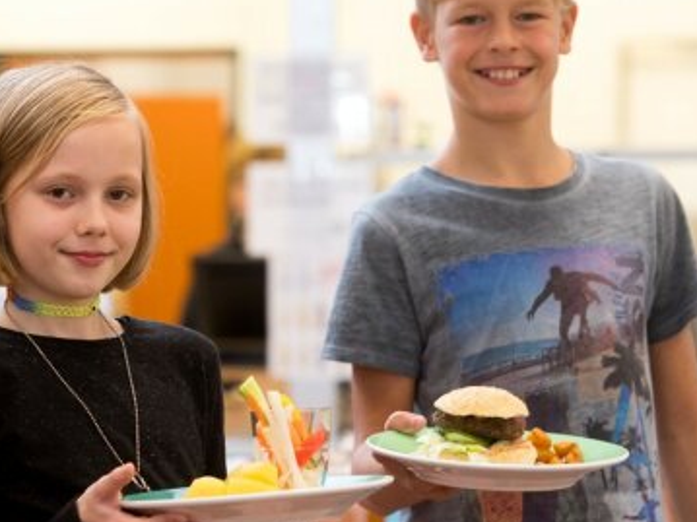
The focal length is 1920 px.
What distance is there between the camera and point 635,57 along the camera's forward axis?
784 cm

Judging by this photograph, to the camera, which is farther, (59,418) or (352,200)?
(352,200)

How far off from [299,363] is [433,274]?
13.1ft

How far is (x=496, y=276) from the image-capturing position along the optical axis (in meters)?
1.93

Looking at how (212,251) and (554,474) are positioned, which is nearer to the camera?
(554,474)

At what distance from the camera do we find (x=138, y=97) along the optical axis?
8350 millimetres

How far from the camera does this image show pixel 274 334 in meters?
5.93

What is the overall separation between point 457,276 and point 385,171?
458 centimetres

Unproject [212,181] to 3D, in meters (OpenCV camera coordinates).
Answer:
(-0.58, -0.34, 8.18)

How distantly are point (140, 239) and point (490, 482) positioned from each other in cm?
40

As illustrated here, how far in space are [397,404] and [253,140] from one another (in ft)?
13.2

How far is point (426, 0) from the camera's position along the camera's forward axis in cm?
200

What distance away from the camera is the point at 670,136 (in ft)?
25.7

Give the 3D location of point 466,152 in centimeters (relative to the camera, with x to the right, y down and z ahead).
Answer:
(12, -11, 199)

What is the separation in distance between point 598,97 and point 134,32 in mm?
2108

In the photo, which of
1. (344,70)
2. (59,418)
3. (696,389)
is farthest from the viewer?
(344,70)

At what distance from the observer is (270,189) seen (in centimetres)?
592

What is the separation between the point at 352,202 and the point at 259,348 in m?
0.56

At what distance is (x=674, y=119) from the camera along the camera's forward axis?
25.8 feet

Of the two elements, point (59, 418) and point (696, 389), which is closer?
point (59, 418)

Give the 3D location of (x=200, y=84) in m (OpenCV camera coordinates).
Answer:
(-0.65, -0.78, 8.47)

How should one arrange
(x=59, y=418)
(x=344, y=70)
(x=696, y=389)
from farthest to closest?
(x=344, y=70) → (x=696, y=389) → (x=59, y=418)

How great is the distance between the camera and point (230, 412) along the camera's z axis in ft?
18.7
